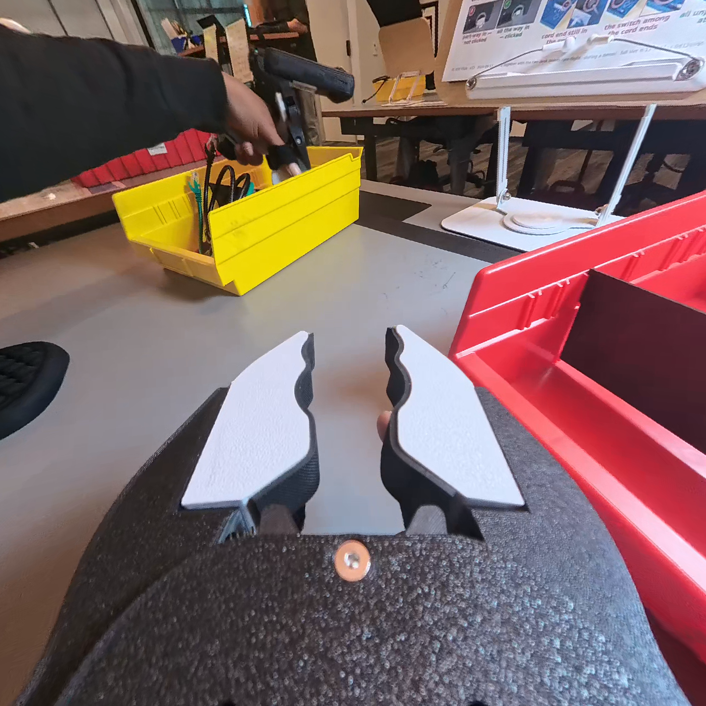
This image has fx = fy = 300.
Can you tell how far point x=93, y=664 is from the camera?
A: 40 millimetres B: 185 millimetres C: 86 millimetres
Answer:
A: 40 millimetres
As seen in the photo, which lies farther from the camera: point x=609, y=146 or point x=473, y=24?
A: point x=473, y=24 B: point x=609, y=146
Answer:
B: point x=609, y=146
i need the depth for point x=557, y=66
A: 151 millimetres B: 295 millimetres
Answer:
B: 295 millimetres
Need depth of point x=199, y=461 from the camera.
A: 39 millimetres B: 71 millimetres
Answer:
B: 71 millimetres
